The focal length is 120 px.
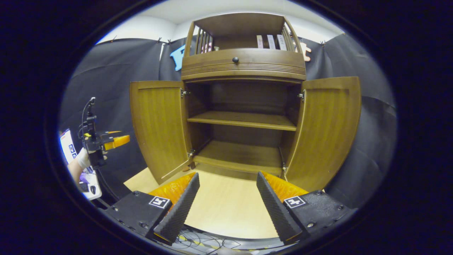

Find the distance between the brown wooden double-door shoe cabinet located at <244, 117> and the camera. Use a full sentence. Seen from the camera, the brown wooden double-door shoe cabinet located at <244, 117> lies at a depth of 502 mm.
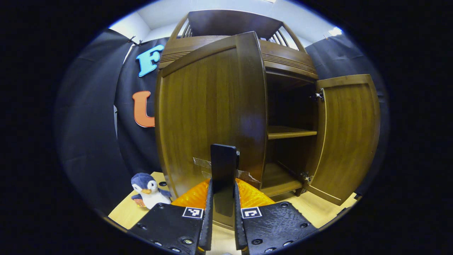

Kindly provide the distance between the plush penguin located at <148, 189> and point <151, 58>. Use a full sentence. The distance from the plush penguin located at <148, 189> to point <151, 58> is 956 mm.
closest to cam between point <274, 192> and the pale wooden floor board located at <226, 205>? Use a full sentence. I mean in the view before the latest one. Weighing point <274, 192> against the pale wooden floor board located at <226, 205> for camera distance, the nearer is point <274, 192>.
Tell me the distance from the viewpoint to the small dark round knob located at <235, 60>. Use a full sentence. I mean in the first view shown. The small dark round knob located at <235, 60> sits 320 mm from the camera.
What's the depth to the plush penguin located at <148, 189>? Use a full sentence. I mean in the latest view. The image puts the plush penguin located at <148, 189> at a depth of 258 mm.
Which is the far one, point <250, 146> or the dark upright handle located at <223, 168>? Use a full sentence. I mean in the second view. Of point <250, 146> and the dark upright handle located at <223, 168>, the more distant from the viewpoint is point <250, 146>.
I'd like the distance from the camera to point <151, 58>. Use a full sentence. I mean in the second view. Measured from the camera, point <151, 58> is 567 mm away.
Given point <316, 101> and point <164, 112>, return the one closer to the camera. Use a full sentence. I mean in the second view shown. Point <316, 101> and point <164, 112> differ in depth, and the closer of them is point <164, 112>.
